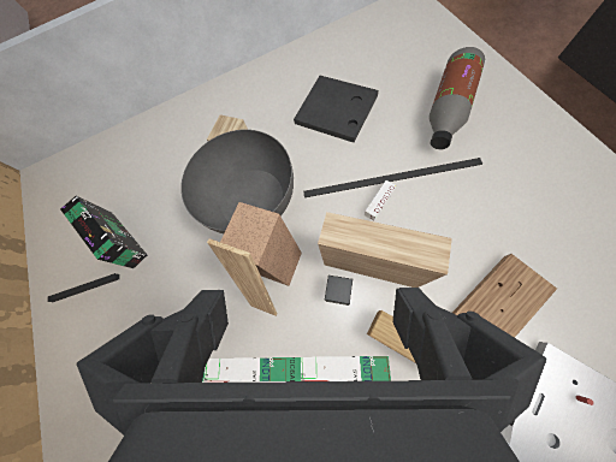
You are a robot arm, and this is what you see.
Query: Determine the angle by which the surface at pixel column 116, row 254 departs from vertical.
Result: 0 degrees
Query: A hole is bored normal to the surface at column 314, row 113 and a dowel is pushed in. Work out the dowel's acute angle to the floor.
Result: 90 degrees
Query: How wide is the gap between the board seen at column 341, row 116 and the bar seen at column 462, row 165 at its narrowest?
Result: 7.9 cm
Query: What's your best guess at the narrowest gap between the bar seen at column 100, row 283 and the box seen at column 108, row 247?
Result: 2.3 cm
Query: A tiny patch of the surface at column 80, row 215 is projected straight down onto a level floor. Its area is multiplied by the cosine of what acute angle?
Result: 0 degrees
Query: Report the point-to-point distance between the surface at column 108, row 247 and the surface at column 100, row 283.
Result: 9.8 cm
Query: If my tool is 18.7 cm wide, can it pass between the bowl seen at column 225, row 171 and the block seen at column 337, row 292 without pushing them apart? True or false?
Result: False
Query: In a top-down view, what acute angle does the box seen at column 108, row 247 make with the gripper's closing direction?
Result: 43 degrees
